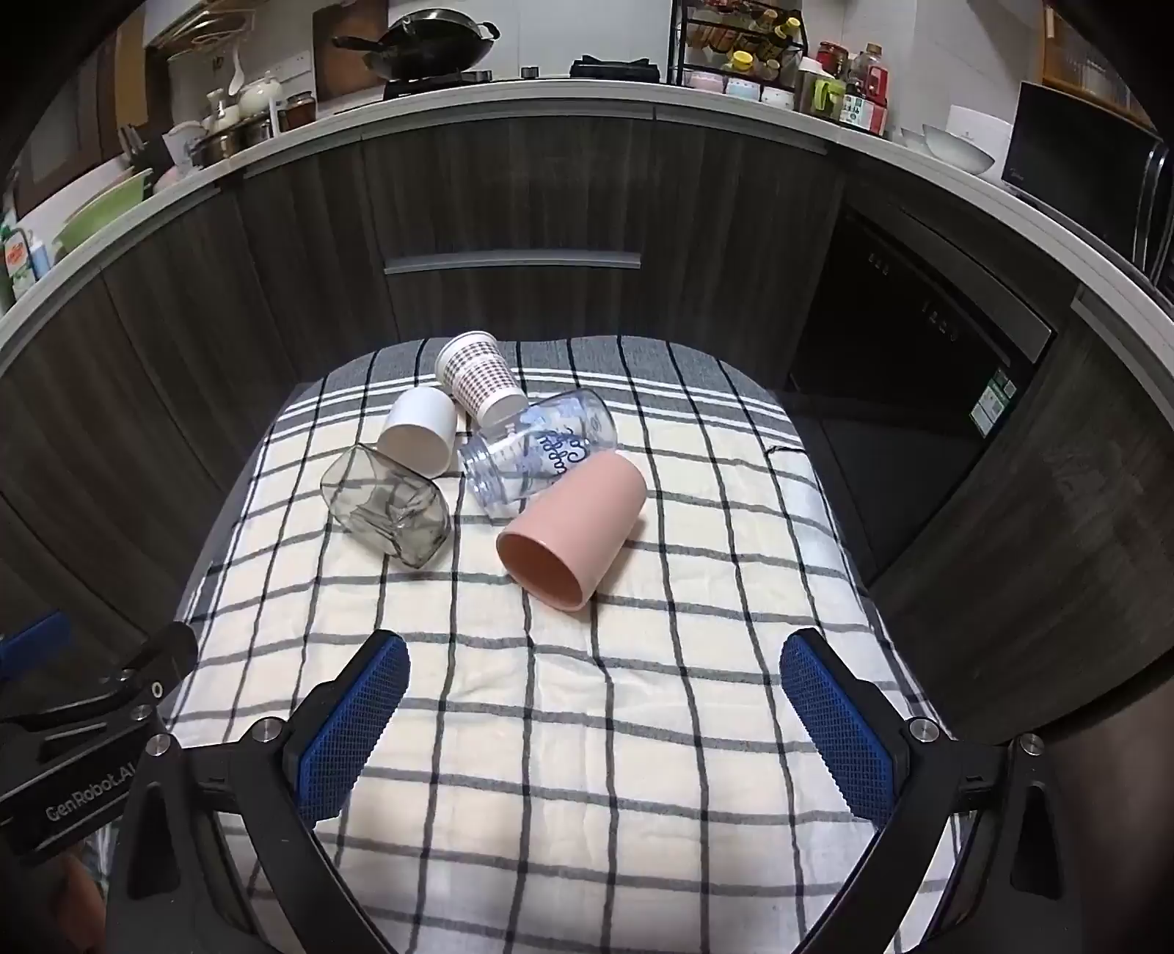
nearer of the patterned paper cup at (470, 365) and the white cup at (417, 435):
The white cup
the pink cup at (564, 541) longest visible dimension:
123 mm
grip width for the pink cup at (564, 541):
68 mm
